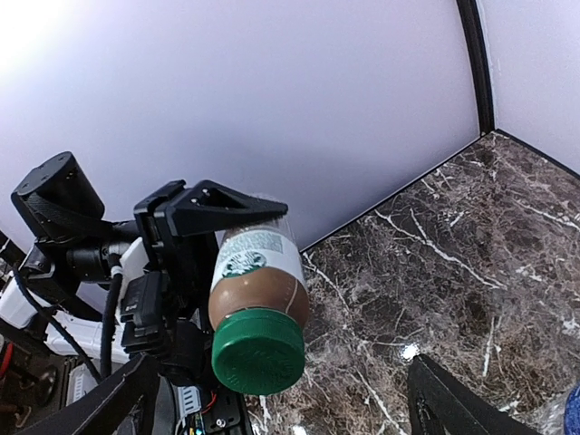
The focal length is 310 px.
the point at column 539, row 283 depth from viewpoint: 332 millimetres
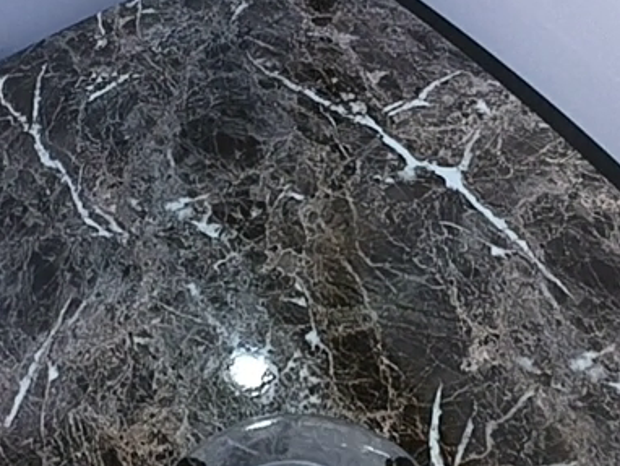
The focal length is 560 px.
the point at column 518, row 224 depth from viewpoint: 304 millimetres
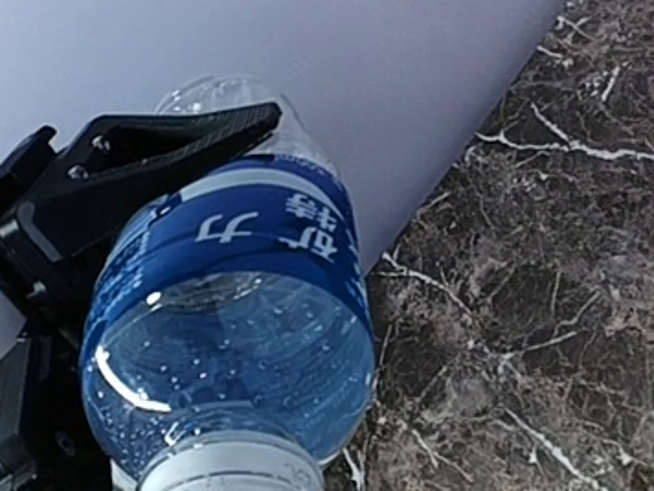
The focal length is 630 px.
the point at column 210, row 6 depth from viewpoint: 559 millimetres
